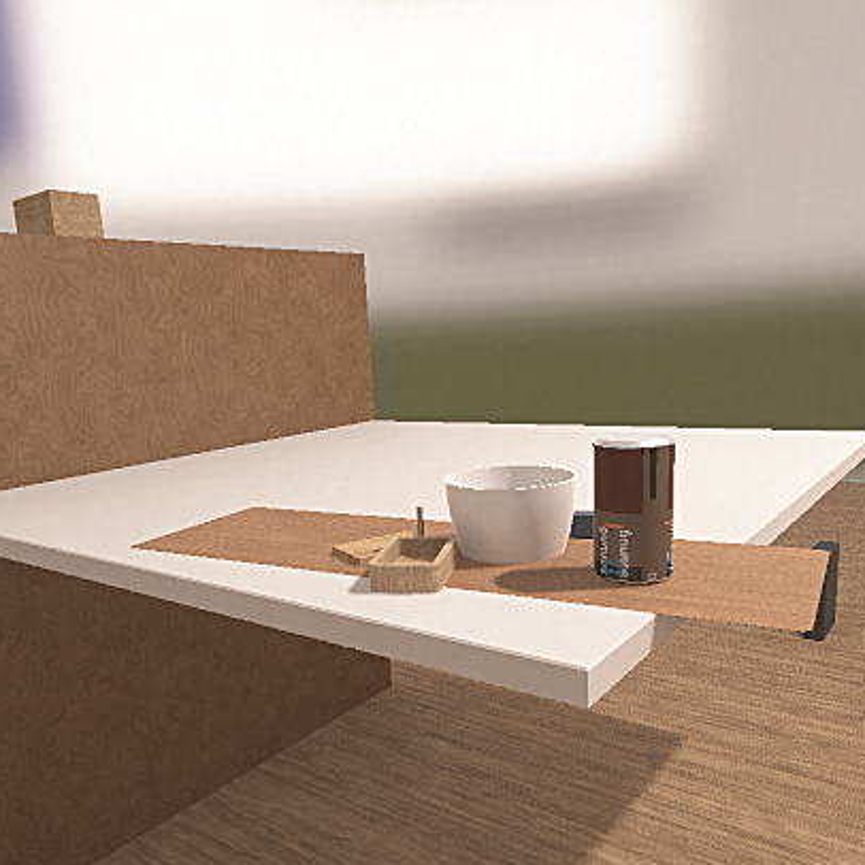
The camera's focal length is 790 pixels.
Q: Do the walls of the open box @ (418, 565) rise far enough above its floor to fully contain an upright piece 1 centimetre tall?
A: yep
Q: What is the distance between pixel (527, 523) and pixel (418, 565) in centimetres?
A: 12 centimetres
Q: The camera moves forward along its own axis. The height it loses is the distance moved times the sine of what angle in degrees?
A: 7 deg
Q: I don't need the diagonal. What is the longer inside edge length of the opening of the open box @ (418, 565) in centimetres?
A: 9 centimetres
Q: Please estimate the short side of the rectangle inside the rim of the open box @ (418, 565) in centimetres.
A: 5 centimetres
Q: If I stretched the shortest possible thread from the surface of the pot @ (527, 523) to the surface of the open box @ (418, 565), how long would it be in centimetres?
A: 1 centimetre
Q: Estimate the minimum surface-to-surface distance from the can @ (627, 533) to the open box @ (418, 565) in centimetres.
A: 13 centimetres
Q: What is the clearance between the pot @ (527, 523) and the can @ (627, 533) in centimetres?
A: 4 centimetres
